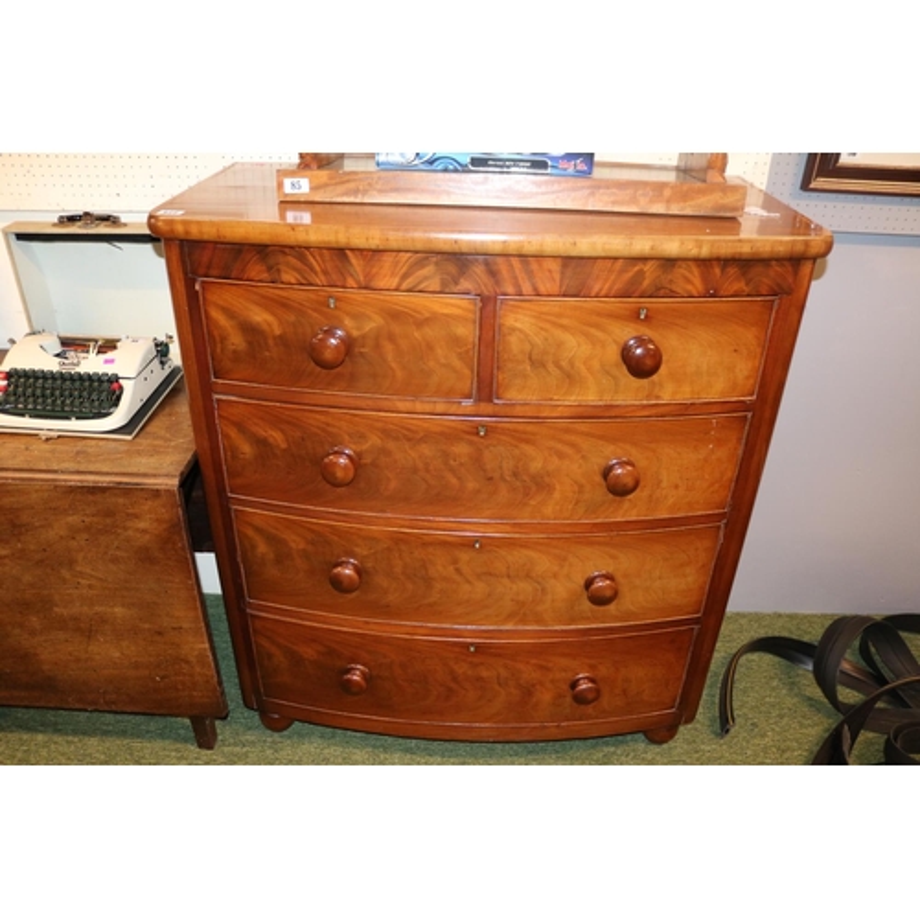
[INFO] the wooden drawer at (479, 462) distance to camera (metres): 1.91
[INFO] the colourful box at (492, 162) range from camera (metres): 1.84
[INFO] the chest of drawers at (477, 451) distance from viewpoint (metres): 1.90
